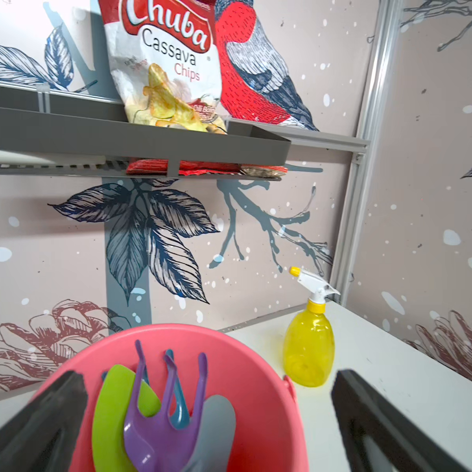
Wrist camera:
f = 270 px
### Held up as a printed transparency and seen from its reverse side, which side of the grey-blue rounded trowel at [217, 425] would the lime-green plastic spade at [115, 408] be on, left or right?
Right.

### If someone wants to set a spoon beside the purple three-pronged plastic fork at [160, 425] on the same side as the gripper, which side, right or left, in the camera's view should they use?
Right.

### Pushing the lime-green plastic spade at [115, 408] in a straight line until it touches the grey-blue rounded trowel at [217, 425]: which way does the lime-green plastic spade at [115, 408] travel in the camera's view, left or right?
Right.

